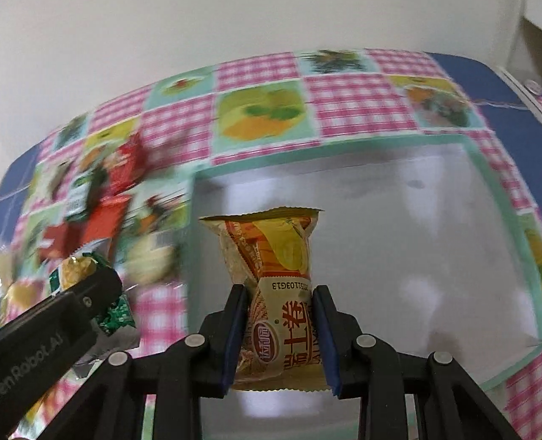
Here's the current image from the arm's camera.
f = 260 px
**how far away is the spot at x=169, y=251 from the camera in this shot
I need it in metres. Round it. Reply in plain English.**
The distance between the lens and the spot at x=169, y=251 is 0.21 metres.

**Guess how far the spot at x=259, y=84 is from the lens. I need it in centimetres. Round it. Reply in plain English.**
The z-distance from the camera to the spot at x=259, y=84 is 33 centimetres.

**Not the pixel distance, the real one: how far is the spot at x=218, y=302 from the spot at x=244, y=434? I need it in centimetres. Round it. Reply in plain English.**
The vector from the spot at x=218, y=302 to the spot at x=244, y=434 has a length of 11 centimetres.

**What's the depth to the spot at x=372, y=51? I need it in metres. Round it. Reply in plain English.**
Seen from the camera, the spot at x=372, y=51 lies at a depth of 0.35 metres.

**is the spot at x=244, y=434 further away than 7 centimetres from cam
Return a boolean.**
true

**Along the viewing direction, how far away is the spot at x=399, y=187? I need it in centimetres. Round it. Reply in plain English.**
Looking through the camera, the spot at x=399, y=187 is about 23 centimetres away.

